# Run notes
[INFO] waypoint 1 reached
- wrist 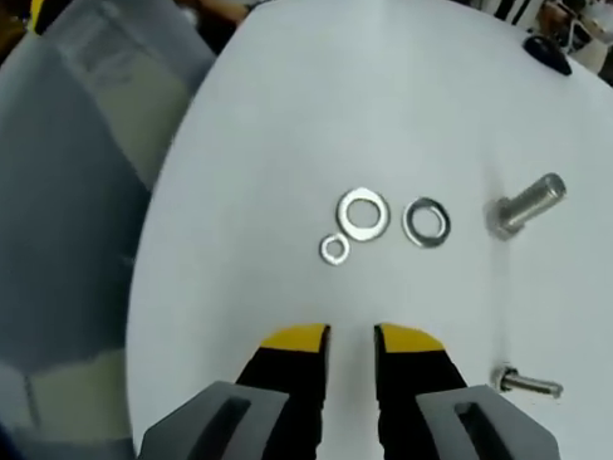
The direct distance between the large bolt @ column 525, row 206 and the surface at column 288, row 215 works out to 0.155 meters.
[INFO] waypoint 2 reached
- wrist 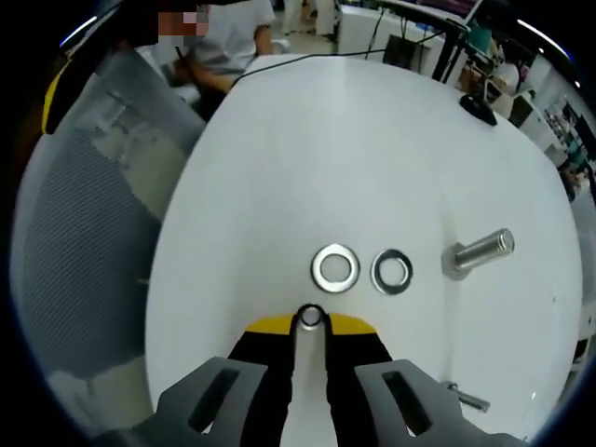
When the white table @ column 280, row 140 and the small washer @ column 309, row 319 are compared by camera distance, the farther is the white table.
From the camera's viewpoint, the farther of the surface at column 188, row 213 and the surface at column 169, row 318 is the surface at column 188, row 213.
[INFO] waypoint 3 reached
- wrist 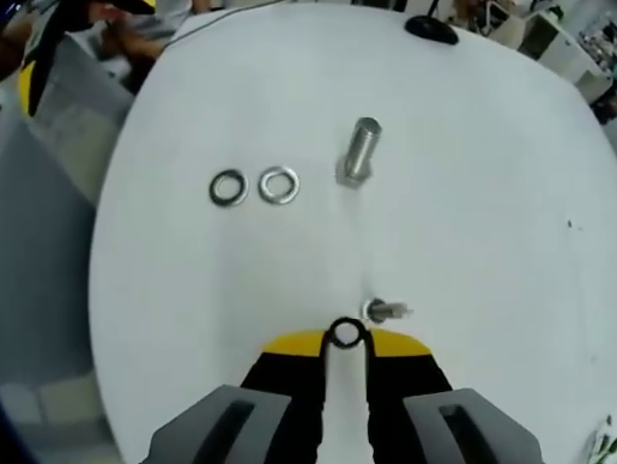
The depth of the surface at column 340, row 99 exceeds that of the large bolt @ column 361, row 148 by 0.078 meters.
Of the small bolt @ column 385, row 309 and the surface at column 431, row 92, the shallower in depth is the small bolt @ column 385, row 309.
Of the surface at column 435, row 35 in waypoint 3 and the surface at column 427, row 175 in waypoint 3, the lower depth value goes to the surface at column 427, row 175 in waypoint 3.
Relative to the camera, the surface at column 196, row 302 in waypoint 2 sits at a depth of 0.131 meters.
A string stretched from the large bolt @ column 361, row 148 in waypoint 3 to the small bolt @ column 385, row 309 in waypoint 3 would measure 0.110 meters.
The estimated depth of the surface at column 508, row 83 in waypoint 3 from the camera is 0.297 meters.
